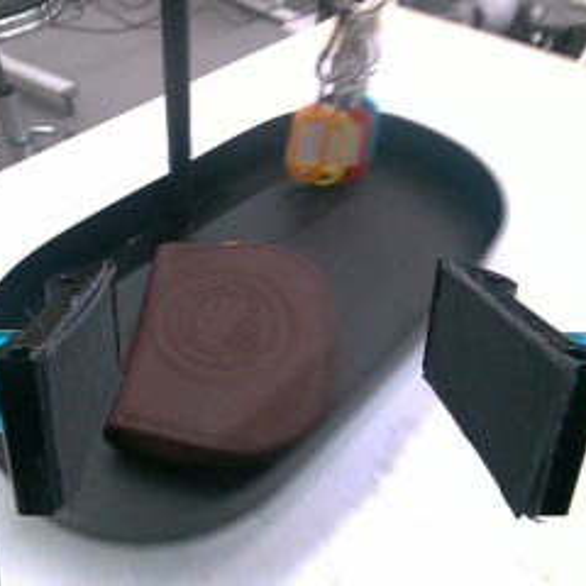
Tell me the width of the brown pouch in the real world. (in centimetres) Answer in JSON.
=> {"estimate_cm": 8.4}
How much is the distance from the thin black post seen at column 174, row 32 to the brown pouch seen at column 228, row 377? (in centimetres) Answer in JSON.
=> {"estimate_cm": 14.5}
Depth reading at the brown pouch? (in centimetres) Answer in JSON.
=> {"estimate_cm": 20.7}
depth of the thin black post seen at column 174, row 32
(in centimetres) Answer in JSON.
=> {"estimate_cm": 22.2}
